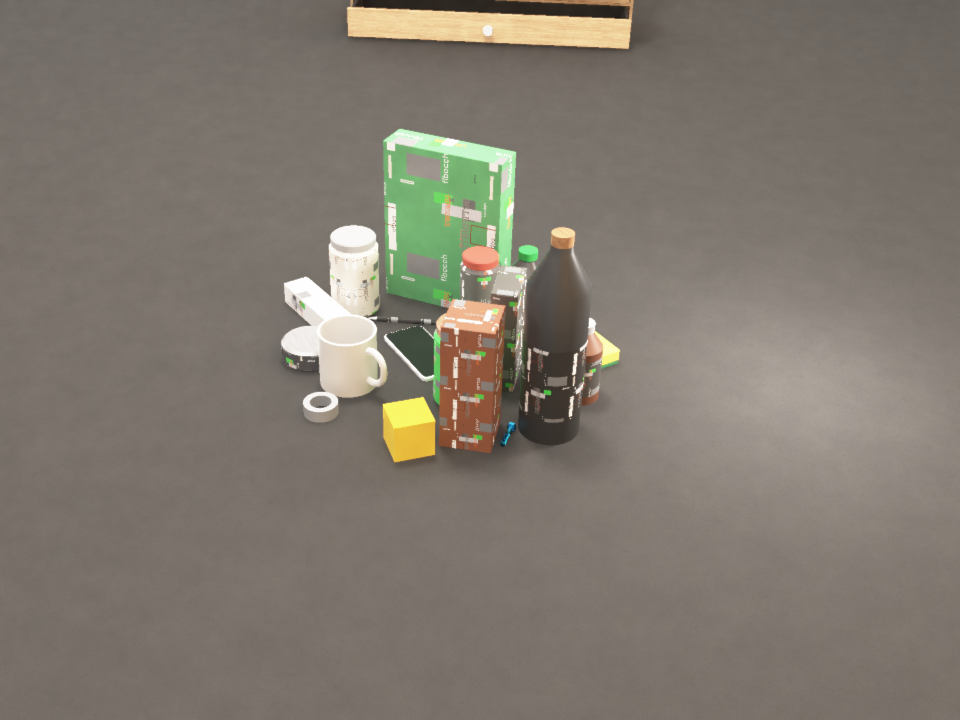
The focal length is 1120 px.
(1) Depth of the bottle @ (x=554, y=344) from the viewer? Use cm.
Solution: 148 cm
(2) depth of the box @ (x=442, y=211)
Use cm.
Solution: 179 cm
(3) Is the camera more than 300 cm away from the phone @ (x=414, y=350)?
Solution: no
(4) Of the two, the jar @ (x=354, y=270) and the spot at pixel (x=378, y=214), which one is farther back?
Solution: the spot at pixel (x=378, y=214)
(5) Does the spot at pixel (x=632, y=203) appear deeper in the image than the spot at pixel (x=572, y=315)?
Solution: yes
(6) Is it the case that the spot at pixel (x=529, y=411) is closer to the camera than the spot at pixel (x=670, y=79)?
Solution: yes
(7) Can you measure the jar @ (x=354, y=270) to the box @ (x=442, y=211)? Use cm.
Solution: 17 cm
